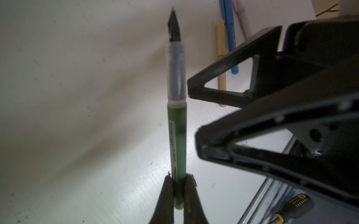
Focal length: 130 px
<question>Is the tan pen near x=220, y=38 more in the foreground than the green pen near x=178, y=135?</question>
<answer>Nope.</answer>
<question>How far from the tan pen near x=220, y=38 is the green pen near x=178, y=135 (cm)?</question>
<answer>~20.2 cm.</answer>
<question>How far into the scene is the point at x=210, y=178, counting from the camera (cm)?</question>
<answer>~20.3 cm.</answer>
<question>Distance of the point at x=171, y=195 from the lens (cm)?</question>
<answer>~7.3 cm.</answer>
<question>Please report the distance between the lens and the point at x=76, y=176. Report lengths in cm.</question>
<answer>~13.3 cm.</answer>
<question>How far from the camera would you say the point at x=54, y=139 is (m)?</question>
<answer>~0.126 m.</answer>
